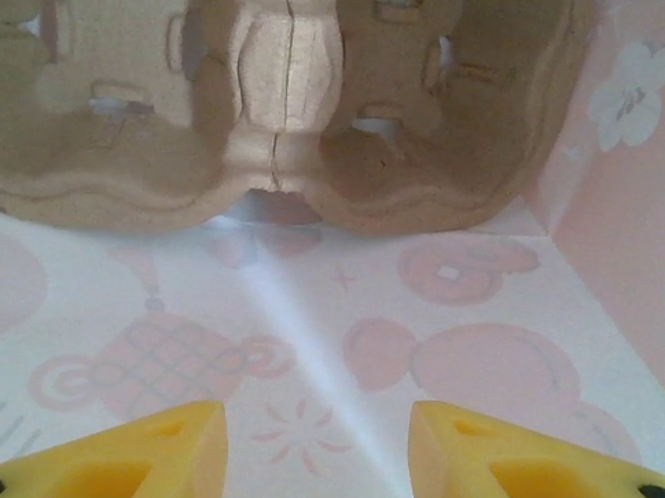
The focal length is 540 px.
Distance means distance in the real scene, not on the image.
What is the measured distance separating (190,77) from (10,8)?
0.075 m

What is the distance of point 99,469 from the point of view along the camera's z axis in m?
0.071

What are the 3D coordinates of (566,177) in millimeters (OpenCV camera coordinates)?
(106, -32, 247)

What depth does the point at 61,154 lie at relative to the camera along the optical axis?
0.230 m

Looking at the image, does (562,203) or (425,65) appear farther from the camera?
(562,203)

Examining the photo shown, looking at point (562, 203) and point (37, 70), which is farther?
point (562, 203)

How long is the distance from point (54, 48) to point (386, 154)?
14.6cm

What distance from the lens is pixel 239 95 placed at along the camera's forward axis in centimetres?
22.0

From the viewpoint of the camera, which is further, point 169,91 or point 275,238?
point 275,238

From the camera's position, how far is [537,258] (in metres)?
0.262

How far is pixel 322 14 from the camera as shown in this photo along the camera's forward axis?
20.7 centimetres

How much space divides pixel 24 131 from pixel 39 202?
0.033m

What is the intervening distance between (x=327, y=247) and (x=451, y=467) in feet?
0.612

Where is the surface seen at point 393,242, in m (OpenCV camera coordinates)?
(0.028, -0.003, 0.256)

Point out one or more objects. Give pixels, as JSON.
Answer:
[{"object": "brown pulp cup carrier", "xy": [274, 61]}]

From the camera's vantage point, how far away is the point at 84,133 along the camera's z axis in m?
0.227

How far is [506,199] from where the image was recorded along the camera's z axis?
0.250 metres

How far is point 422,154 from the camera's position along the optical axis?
23.9 cm
